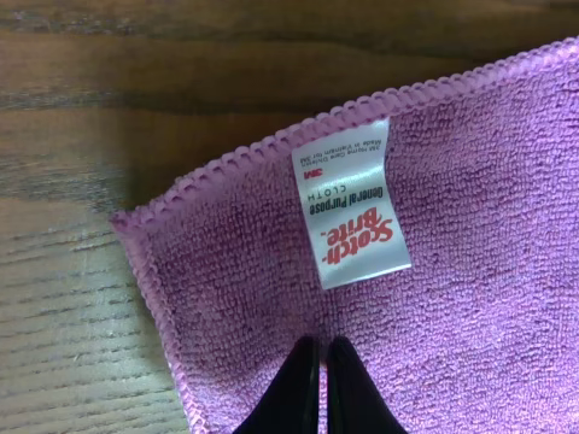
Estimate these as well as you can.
### At what distance from the camera does pixel [163, 328] appear?
9.1 centimeters

### Distance of pixel [530, 134] from the lens?
9.1 centimeters

### Does pixel [259, 80] fall at a range of less than 20 centimeters from the camera? (yes/no)
yes

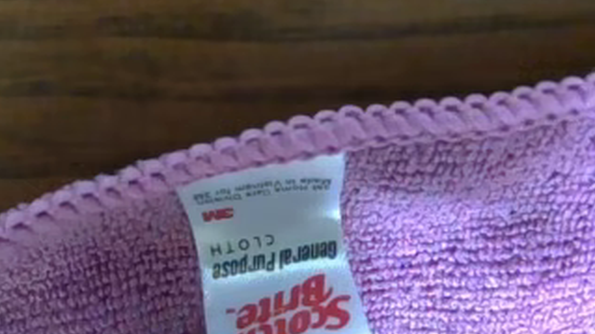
### At what distance from the camera does pixel [424, 135] appear?
8.6 centimeters

### Distance of pixel [388, 155] from the lens?
8.6 centimeters

### Does pixel [138, 81] fall at a range of less than 10 centimeters from the camera? (yes/no)
yes

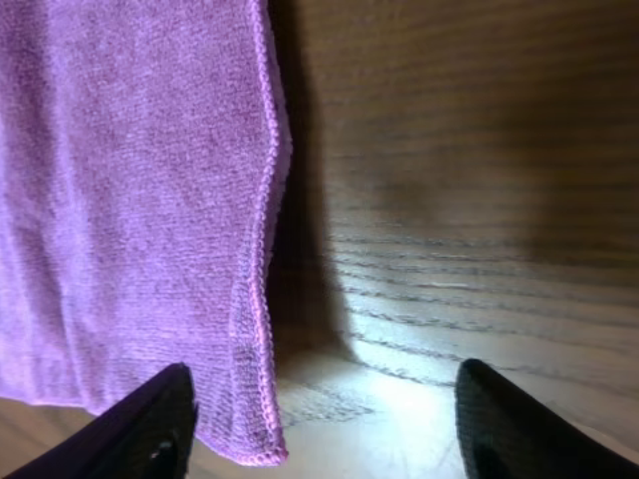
### At what distance from the camera does pixel [172, 104] appear?
15.7 centimeters

### Distance of pixel [192, 270] from the lens?
16.6 centimeters

### Does pixel [634, 443] fall at a range of less than 7 centimeters from the camera? (yes/no)
no

